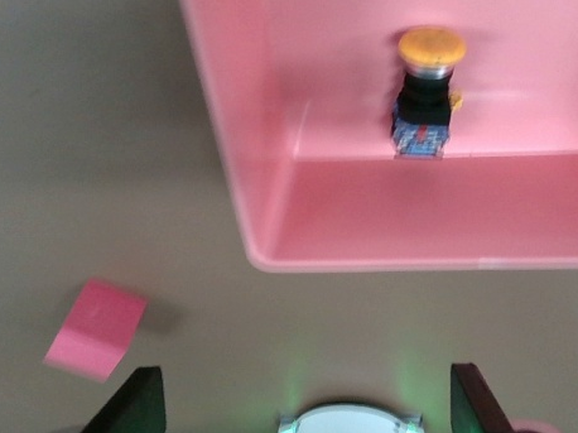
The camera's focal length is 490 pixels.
- Can the hand, opened 10 cm, get around the pink cube?
a: Yes
b: No
- a
- I'm trying to figure out if the button or the pink cube is closer to the camera. Which?
a: the button
b: the pink cube
- a
- Give me the longest visible dimension of the pink cube.
a: 2.3 cm
b: 4.4 cm
c: 8.6 cm
d: 1.2 cm
- c
